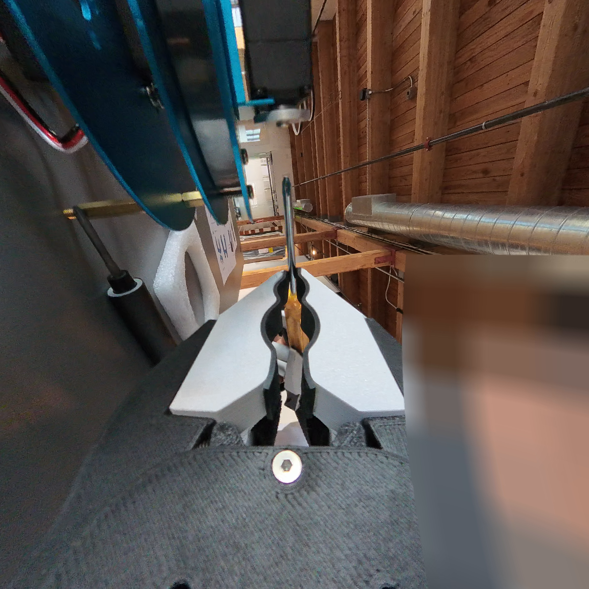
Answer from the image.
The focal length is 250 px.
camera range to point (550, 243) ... 130 cm.
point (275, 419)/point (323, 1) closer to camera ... Point (275, 419).
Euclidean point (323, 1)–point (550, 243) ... 525 cm.
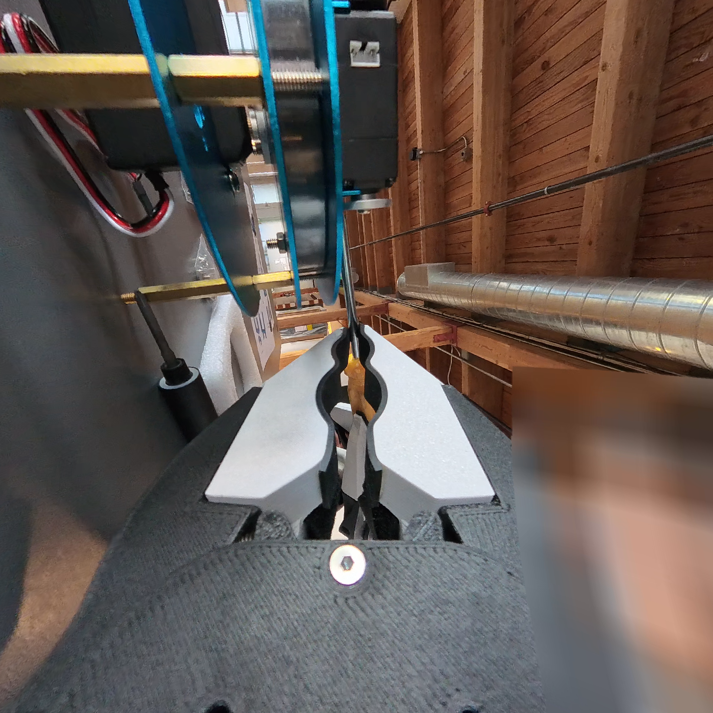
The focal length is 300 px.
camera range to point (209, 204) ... 7 cm.
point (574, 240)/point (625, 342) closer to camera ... Point (625, 342).
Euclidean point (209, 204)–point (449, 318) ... 365 cm.
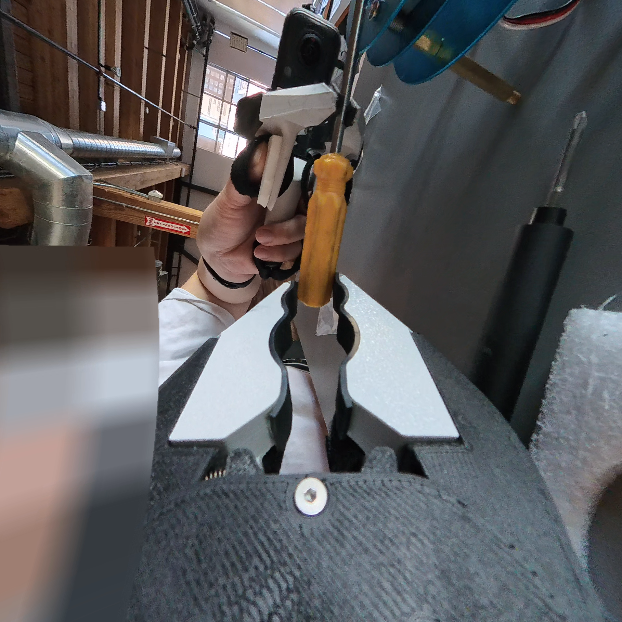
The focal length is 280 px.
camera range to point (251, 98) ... 15 cm.
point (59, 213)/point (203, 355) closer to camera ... Point (203, 355).
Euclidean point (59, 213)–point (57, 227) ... 11 cm.
